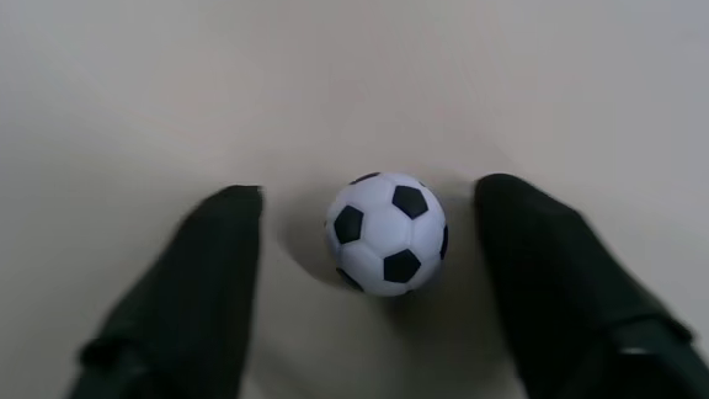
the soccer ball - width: 0.021 meters
